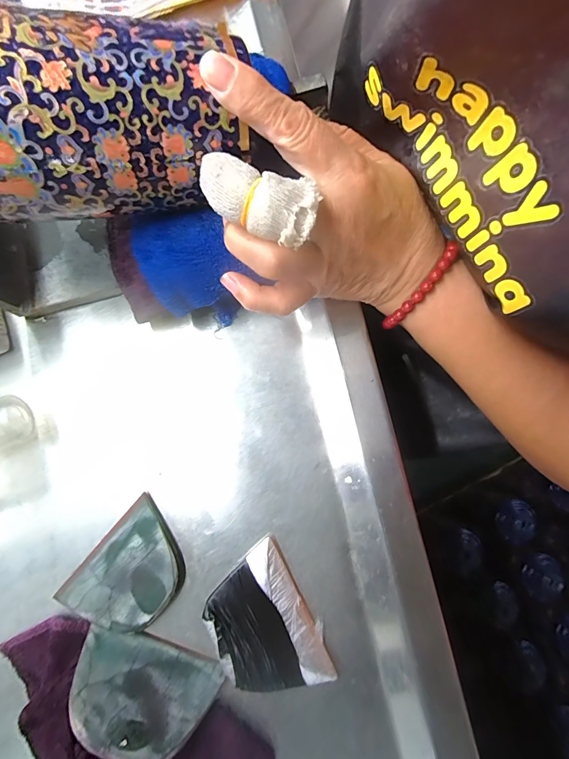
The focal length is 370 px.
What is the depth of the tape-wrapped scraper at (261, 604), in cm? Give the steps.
Edges: (259, 541), (334, 681)
Physical span ≈ 9.6 cm
Apparent span = √((334 − 259)² + (681 − 541)²) = 159 px
Depth = focal length × physical span / apparent span = 370 × 9.6 / 159 = 22.3 cm
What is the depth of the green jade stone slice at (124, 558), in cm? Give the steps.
Edges: (152, 497), (59, 604)
Physical span ≈ 8.9 cm
Apparent span = √((152 − 59)² + (604 − 497)²) = 142 px
Depth = focal length × physical span / apparent span = 370 × 8.9 / 142 = 23.2 cm
